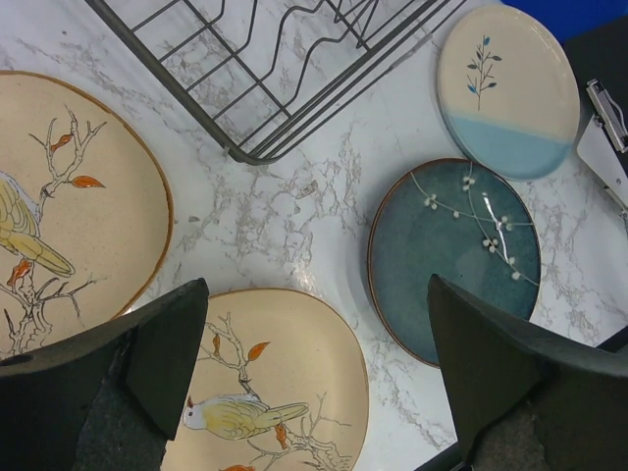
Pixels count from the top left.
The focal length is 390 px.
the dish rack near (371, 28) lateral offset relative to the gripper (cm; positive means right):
5.6
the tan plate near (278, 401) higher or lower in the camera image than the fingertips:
lower
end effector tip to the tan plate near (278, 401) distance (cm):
22.3
